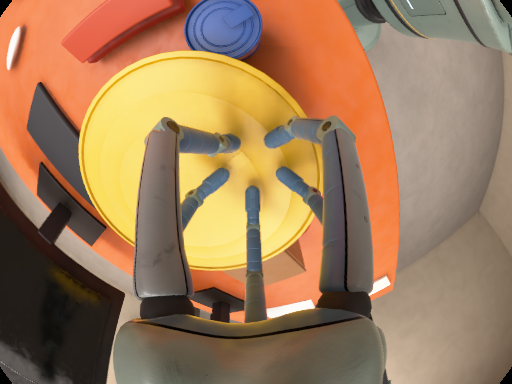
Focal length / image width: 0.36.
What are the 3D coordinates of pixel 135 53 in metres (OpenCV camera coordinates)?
(-0.190, -0.219, 0.193)

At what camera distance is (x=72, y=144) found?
25.0 cm

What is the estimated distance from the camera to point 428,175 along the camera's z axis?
1.41m

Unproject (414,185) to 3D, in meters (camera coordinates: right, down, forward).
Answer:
(1.689, -0.069, 1.489)

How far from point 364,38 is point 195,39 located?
0.95 meters

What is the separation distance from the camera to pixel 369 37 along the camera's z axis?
0.57 m

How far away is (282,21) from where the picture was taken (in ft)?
0.61

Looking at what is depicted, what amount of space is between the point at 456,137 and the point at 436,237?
88.85 inches

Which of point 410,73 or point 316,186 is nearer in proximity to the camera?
point 316,186

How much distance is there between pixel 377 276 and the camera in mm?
719

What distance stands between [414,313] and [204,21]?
440.1 centimetres

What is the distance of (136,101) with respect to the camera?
0.13m

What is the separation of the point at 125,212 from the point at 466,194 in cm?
396.1

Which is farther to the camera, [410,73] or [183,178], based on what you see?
[410,73]

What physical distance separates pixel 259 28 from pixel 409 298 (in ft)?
14.35

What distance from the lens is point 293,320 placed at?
2.9 cm

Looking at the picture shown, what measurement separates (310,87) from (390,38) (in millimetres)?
1282

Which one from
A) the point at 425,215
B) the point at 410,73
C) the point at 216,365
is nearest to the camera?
the point at 216,365

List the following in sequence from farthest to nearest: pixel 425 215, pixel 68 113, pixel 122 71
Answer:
pixel 425 215, pixel 68 113, pixel 122 71

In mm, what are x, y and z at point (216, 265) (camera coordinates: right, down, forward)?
(-66, 124, 293)

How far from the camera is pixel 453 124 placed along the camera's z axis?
103.5 centimetres

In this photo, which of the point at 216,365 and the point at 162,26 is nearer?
the point at 216,365

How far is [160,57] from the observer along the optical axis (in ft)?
0.36
